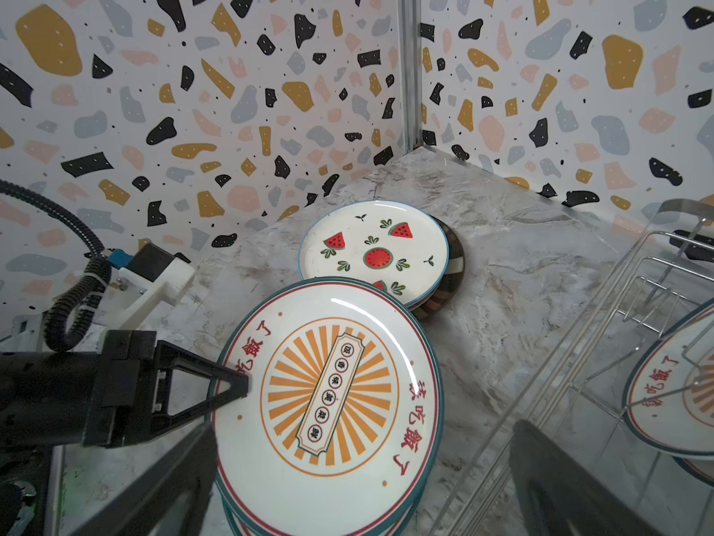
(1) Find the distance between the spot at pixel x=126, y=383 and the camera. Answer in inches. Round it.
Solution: 8
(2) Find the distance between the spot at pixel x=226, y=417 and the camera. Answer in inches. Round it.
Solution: 10
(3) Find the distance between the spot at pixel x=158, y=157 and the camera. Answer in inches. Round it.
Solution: 19
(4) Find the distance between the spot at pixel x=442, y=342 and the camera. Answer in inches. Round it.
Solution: 14
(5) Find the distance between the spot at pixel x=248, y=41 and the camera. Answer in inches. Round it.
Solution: 19
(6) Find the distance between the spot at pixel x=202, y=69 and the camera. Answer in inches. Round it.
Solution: 18
